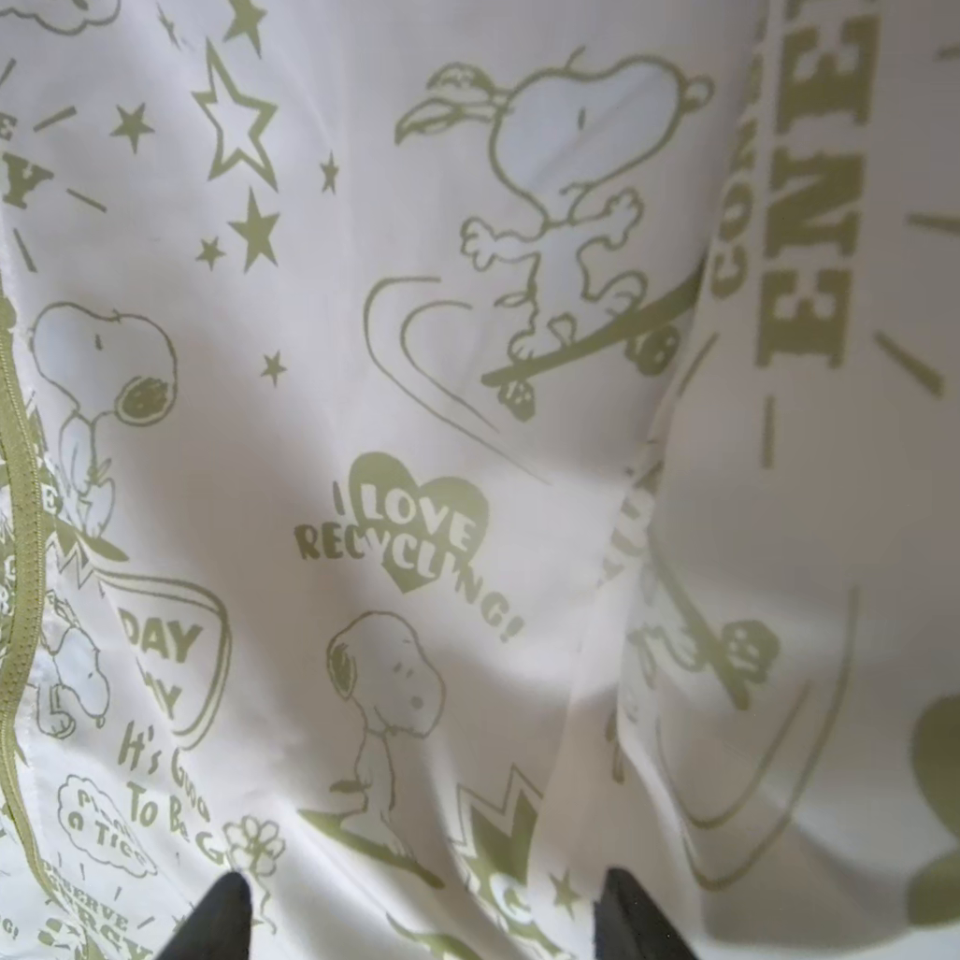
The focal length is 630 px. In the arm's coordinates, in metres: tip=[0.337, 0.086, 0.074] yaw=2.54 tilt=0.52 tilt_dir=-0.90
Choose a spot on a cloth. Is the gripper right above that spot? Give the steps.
Cloth: pixel (425, 456)
Going straight down, the gripper lands at: (542, 718)
Offset right in the picture ~ -0.029 m
Offset up in the picture ~ 0.053 m
Picture right, in the arm's axes = (cos(yaw), sin(yaw)) = (cos(2.54), sin(2.54)) = (-0.824, 0.566)
Picture up, in the arm's axes = (-sin(yaw), cos(yaw)) = (-0.566, -0.824)
Move = offset right * picture right + offset up * picture up = -0.029 * (-0.824, 0.566) + 0.053 * (-0.566, -0.824) = (-0.006, -0.060) m
New position = tip + move = (0.337, 0.086) + (-0.006, -0.060) = (0.331, 0.026) m
Length of the move = sqrt((-0.006)**2 + (-0.060)**2) = 0.060 m
Lined up (within 0.02 m)? 0.060 >= 0.02, so no
